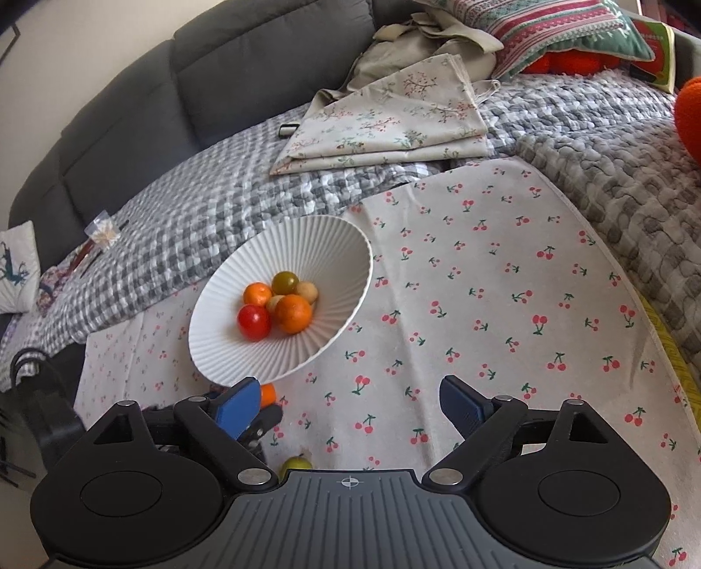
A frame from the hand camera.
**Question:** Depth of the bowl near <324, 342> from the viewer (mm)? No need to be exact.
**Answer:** Approx. 258 millimetres.

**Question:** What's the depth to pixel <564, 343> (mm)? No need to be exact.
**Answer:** Approx. 210 millimetres.

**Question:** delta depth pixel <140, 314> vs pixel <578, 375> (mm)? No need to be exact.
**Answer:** Approx. 283 millimetres.

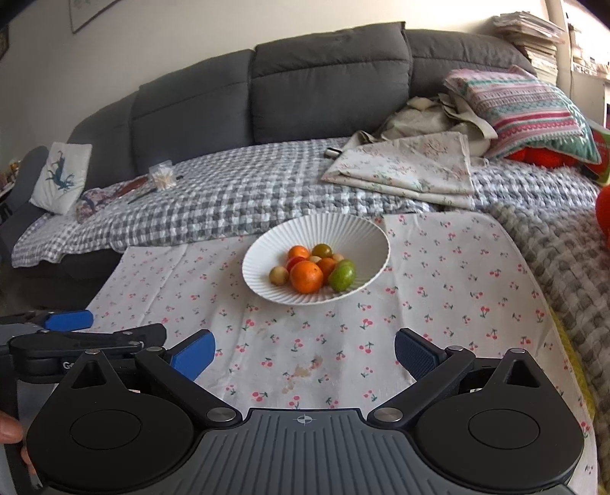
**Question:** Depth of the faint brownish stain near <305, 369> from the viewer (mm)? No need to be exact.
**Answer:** Approx. 304 millimetres.

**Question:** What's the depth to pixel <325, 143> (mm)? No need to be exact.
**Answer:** Approx. 853 millimetres.

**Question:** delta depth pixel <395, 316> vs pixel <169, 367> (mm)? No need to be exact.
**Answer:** Approx. 263 millimetres.

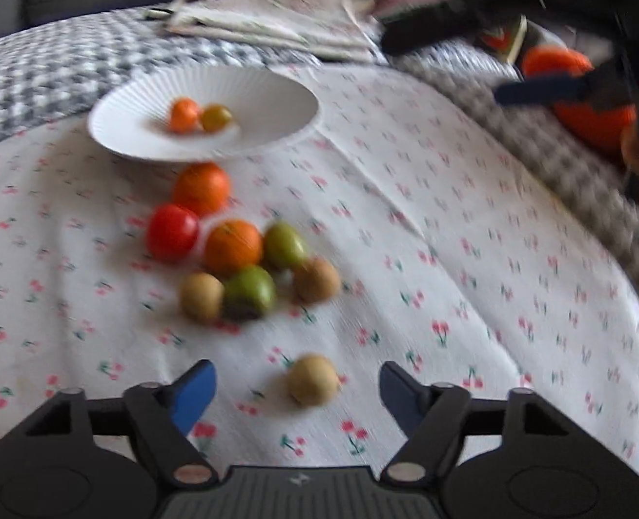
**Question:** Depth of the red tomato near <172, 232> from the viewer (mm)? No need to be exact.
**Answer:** Approx. 214 millimetres.

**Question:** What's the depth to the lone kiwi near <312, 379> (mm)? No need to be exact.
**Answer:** Approx. 170 millimetres.

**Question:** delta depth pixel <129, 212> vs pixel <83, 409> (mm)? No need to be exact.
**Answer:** Approx. 173 millimetres.

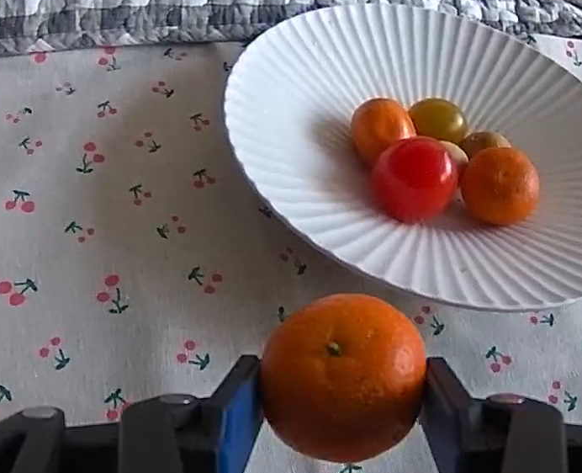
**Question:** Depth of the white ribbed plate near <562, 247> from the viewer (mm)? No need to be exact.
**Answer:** Approx. 262 millimetres.

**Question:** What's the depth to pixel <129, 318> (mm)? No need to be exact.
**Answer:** Approx. 239 millimetres.

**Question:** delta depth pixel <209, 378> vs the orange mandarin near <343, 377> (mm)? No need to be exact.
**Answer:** Approx. 95 millimetres.

